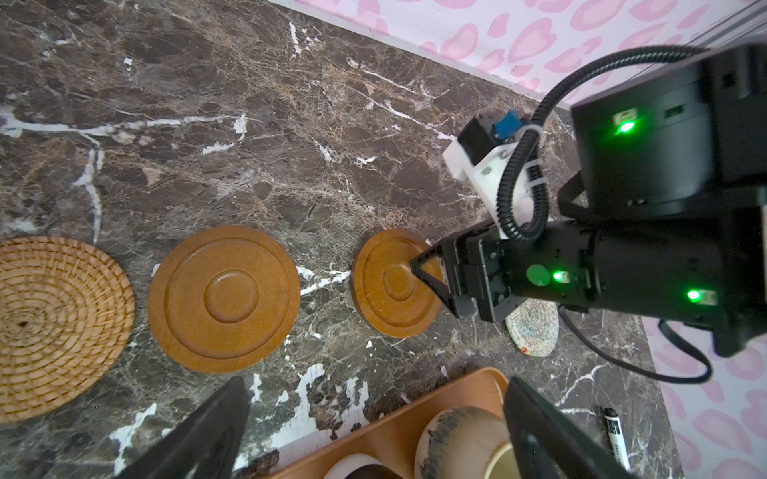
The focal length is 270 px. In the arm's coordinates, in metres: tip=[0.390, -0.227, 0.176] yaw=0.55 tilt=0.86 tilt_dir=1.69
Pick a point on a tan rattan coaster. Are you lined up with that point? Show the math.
Tan rattan coaster: at (54, 327)
Where the gripper would land, going straight down: (289, 353)
Gap right in the image ≈ -0.151 m
Gap up in the image ≈ 0.021 m
Image right, in the arm's axes = (cos(yaw), sin(yaw)) = (cos(0.55), sin(0.55)) = (0.853, 0.523)
Image up, in the arm's axes = (-sin(yaw), cos(yaw)) = (-0.523, 0.853)
Move = gap right × image right + gap up × image up = -0.151 × (0.853, 0.523) + 0.021 × (-0.523, 0.853) = (-0.140, -0.061) m
Target = tip + move = (0.390, -0.227) + (-0.140, -0.061) = (0.250, -0.288) m
Length of the move = √((-0.140)² + (-0.061)²) = 0.153 m
Lined up (within 0.02 m)? 0.153 ≥ 0.02, so no
